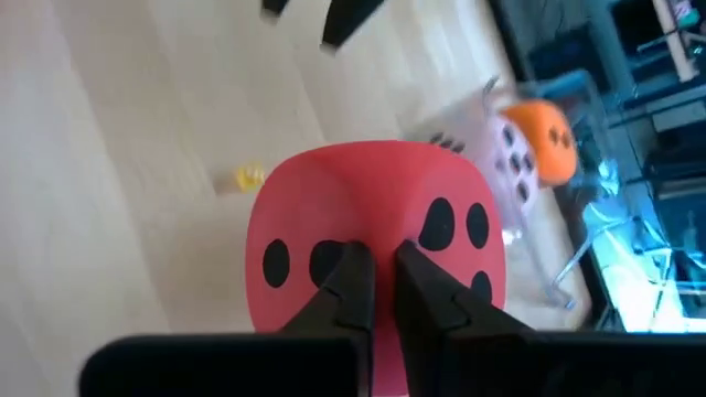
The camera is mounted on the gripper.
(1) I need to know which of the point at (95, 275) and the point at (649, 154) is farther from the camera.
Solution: The point at (649, 154).
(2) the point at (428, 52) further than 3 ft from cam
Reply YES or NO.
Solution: NO
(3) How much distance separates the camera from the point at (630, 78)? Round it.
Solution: About 8 ft from the camera.
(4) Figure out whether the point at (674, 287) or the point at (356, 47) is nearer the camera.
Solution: That would be the point at (356, 47).
